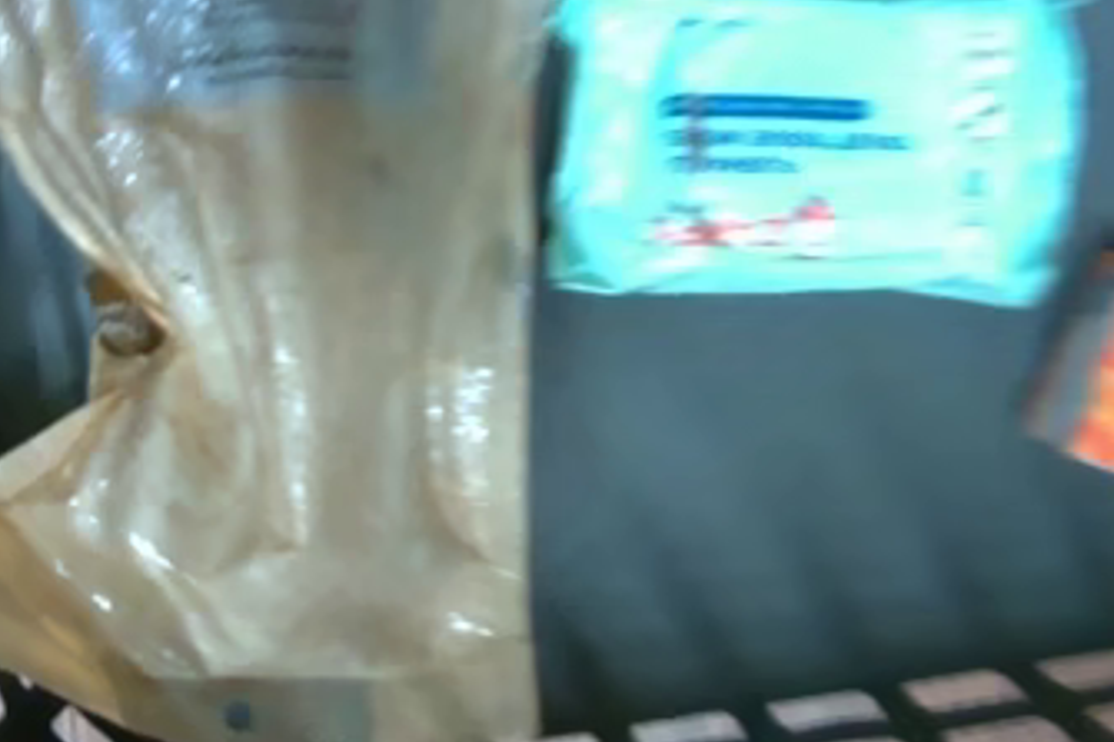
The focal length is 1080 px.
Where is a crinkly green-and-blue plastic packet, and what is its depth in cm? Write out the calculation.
Location: (829, 144)
Edges: (567, 132), (1079, 146)
Apparent span = √((1079 − 567)² + (146 − 132)²) = 512 px
Real span ≈ 12.3 cm
Distance = focal length × real span / apparent span = 1080 × 12.3 / 512 = 25.9 cm
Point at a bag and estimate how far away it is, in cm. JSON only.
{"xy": [237, 38], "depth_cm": 21.2}
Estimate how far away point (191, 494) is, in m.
0.237
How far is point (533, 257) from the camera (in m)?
0.271
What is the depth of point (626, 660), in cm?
29.6
